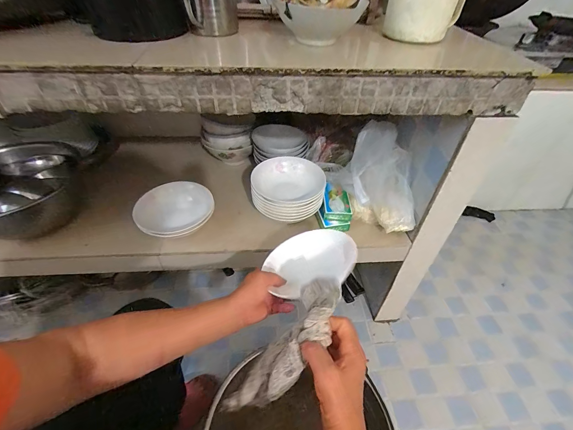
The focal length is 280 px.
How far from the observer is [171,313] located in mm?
399

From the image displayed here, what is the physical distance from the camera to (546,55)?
94.9 centimetres

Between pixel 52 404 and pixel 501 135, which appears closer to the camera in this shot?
pixel 52 404

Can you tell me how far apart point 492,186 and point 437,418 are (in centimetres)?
95.2

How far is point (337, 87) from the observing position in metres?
0.412

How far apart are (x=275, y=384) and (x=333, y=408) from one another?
82 mm

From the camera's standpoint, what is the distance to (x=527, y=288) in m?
1.002

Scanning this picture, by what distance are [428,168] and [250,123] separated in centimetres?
45.6

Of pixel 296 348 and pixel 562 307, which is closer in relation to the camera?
pixel 296 348

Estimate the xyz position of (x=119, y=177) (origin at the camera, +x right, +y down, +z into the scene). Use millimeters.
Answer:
(-485, -108, 806)

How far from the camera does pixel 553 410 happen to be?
2.433 feet

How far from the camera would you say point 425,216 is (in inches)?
23.96

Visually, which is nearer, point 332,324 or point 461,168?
point 332,324

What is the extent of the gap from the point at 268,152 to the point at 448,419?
2.721 ft

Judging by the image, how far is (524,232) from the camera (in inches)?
48.40

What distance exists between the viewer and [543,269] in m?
1.083

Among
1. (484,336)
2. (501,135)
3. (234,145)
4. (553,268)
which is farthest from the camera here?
(553,268)

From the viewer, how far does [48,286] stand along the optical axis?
82.1 centimetres

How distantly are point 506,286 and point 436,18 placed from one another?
0.965 metres

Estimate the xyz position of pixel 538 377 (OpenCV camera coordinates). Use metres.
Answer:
(0.724, 0.466, 0.795)

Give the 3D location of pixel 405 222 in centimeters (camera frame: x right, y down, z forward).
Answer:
(26.5, 1.6, 61.8)

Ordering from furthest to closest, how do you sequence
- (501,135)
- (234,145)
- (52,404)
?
(234,145) → (501,135) → (52,404)

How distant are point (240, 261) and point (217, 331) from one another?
0.260m
